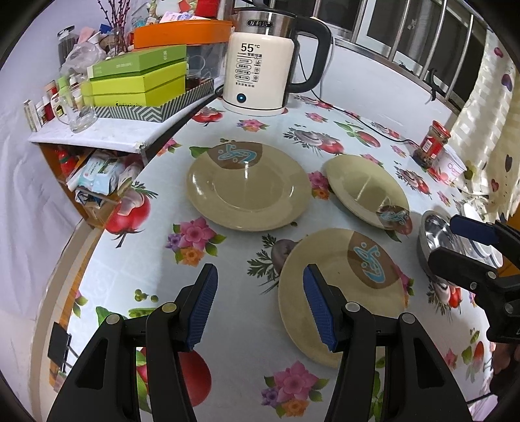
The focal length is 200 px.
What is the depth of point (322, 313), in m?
0.082
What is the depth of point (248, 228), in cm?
19.5
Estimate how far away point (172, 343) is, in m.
0.057
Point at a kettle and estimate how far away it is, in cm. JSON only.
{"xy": [264, 46], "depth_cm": 25.7}
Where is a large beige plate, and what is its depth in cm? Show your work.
Position in the image: (248, 186)
Opposite edges: (186, 179), (310, 193)
Apparent size = sqrt((310 - 186)^2 + (193 - 179)^2) = 125 px
Real size: about 14.8 cm
Distance from the camera = focal length * real size / apparent size = 200 * 14.8 / 125 = 23.7 cm
